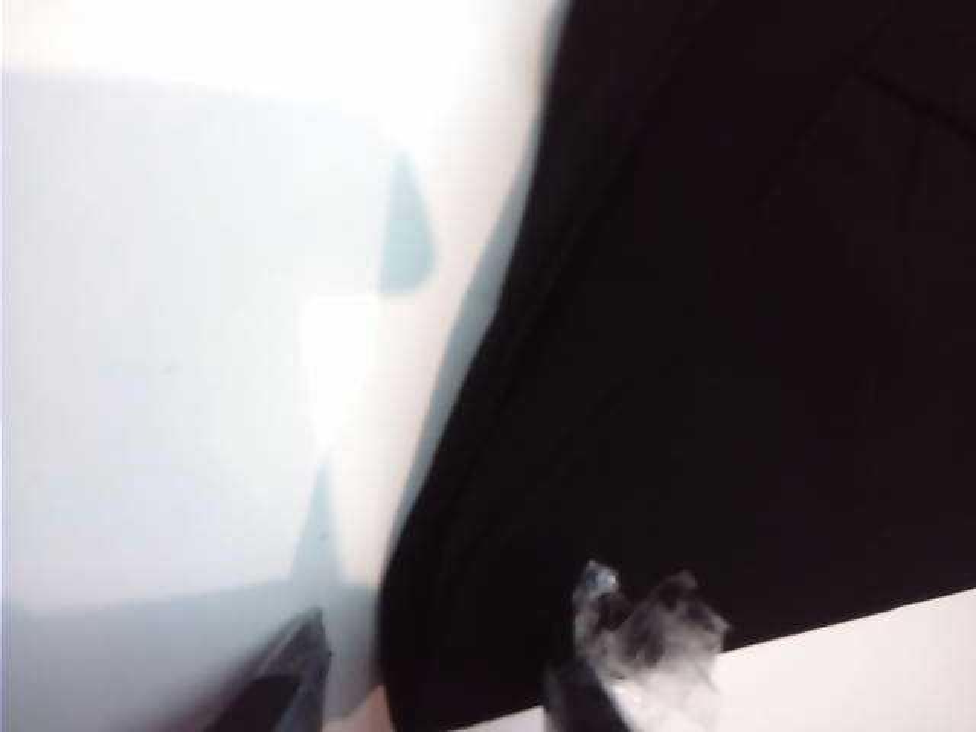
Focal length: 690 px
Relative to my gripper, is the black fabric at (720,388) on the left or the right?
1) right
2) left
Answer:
1
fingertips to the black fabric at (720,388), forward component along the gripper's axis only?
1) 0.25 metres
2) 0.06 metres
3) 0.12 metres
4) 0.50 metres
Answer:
2
